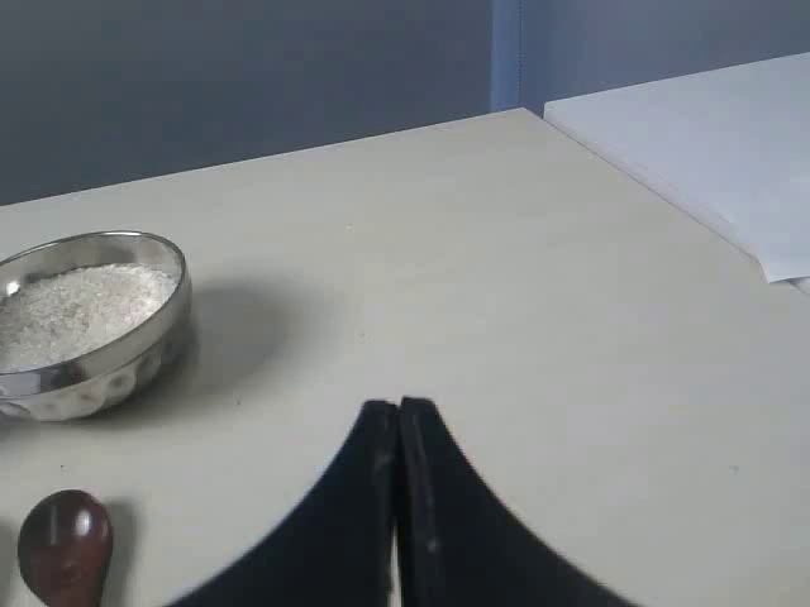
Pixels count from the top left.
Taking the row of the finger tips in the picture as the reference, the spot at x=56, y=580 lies below it.
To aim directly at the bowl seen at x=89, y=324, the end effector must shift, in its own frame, down.
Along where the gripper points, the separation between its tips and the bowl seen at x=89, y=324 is 25.9 centimetres.
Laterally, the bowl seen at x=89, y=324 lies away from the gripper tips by 19.3 centimetres left.
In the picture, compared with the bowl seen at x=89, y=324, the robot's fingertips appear lower.
